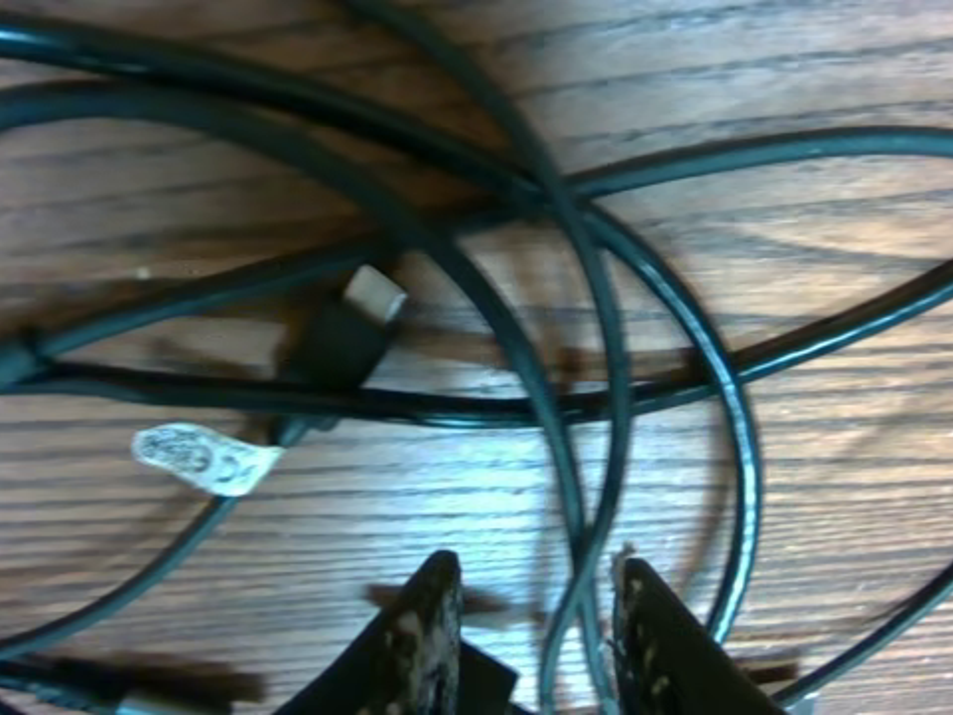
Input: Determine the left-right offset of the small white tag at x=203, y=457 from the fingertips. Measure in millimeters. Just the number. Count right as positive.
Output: -51
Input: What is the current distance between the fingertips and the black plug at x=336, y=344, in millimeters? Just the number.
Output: 48
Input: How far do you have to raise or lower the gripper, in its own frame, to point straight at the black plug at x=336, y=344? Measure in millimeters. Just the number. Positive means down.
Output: -31
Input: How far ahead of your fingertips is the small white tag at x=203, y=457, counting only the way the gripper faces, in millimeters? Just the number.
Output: 11
